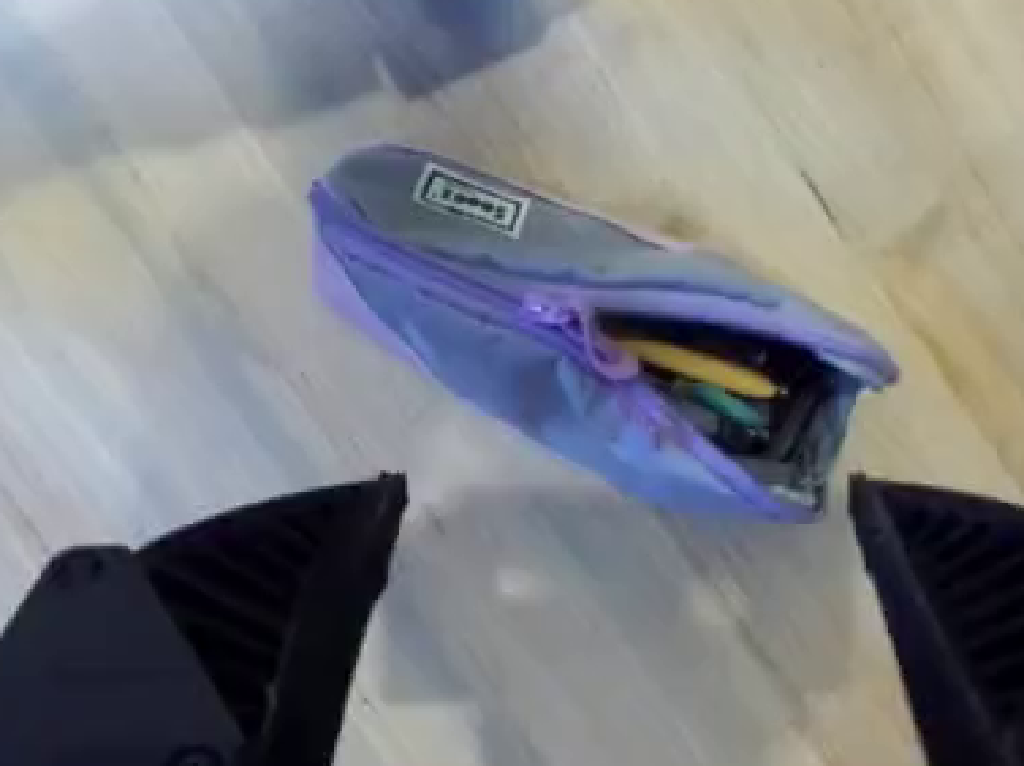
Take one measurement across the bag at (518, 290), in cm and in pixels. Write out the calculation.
Real size: about 21.1 cm
Endpoints: (313, 183), (838, 458)
Size in pixels = sqrt((838 - 313)^2 + (458 - 183)^2) = 593 px
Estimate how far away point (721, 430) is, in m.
0.37
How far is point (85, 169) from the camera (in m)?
0.40
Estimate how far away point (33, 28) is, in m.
0.40
